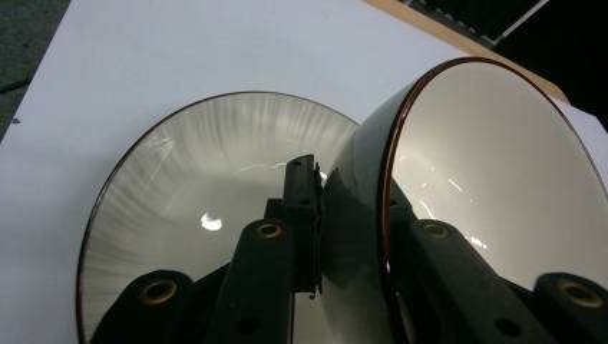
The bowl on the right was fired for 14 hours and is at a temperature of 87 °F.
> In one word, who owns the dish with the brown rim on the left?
Unknown
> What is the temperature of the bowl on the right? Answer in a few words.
87 °F
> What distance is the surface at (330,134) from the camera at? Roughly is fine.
Around 20 centimetres
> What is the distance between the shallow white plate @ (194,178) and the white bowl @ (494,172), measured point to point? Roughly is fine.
Around 16 centimetres
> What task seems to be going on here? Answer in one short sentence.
A gripper seems to be moving a bowl onto or off a dish.
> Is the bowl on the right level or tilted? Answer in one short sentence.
The bowl on the right is tilted.
